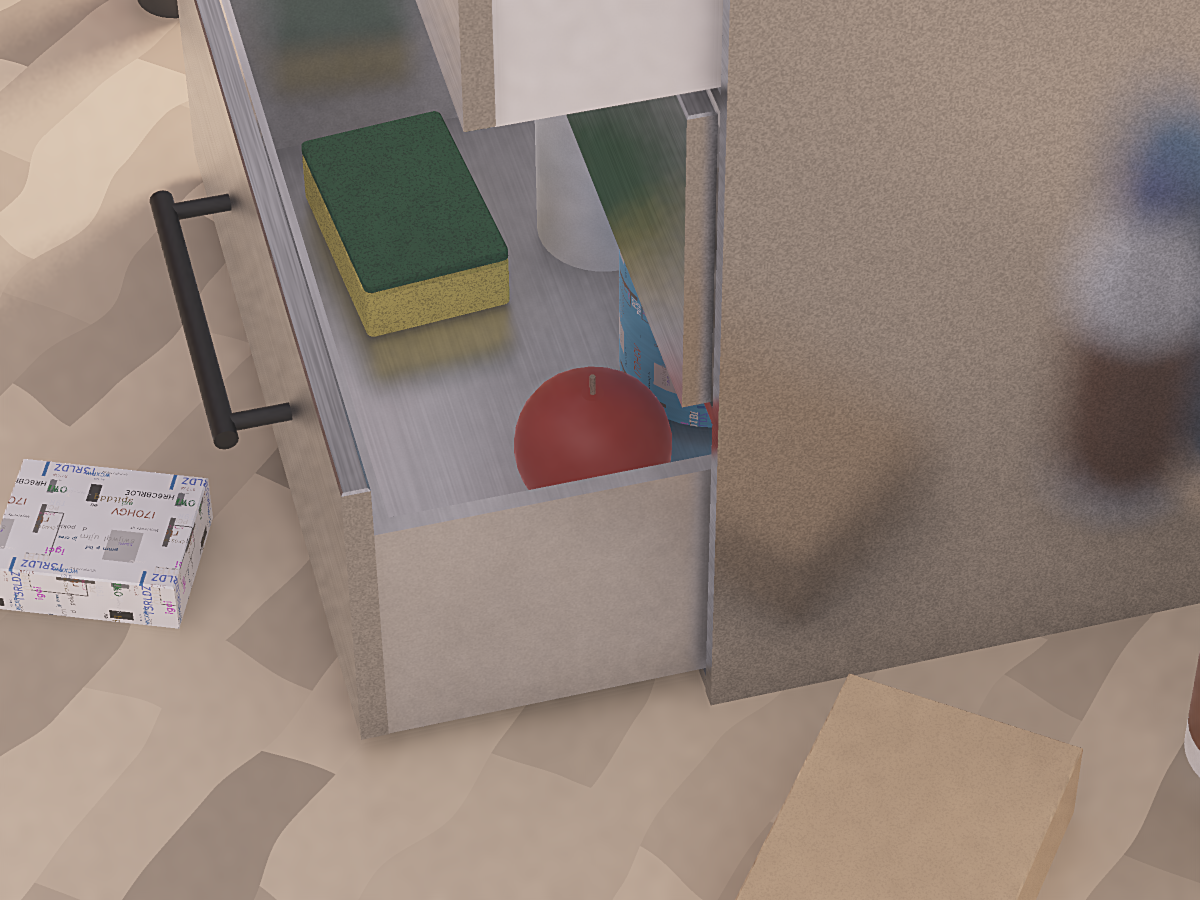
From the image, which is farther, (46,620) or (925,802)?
(46,620)

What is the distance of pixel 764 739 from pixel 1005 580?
0.124m

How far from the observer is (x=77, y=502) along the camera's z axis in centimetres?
159.7

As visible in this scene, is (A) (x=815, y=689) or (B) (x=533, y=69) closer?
(B) (x=533, y=69)

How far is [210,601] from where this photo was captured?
1592 millimetres

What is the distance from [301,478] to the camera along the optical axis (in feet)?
5.125

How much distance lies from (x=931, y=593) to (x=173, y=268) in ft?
1.211

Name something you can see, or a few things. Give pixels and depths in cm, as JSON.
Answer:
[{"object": "sponge", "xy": [405, 223], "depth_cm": 169.5}]

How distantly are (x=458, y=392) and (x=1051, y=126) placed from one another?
0.401 metres

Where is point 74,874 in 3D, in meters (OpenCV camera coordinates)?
(-0.217, 0.176, 1.488)

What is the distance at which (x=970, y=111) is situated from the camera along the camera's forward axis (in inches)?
52.73

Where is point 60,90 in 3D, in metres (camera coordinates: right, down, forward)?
(-0.275, -0.183, 1.834)

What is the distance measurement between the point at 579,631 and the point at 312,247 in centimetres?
31.0

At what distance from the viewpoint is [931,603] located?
154.0 centimetres

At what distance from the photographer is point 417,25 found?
5.750 ft

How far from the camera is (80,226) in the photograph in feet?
5.783

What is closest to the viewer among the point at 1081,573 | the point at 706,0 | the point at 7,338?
the point at 706,0

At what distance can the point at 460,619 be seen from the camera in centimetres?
148.9
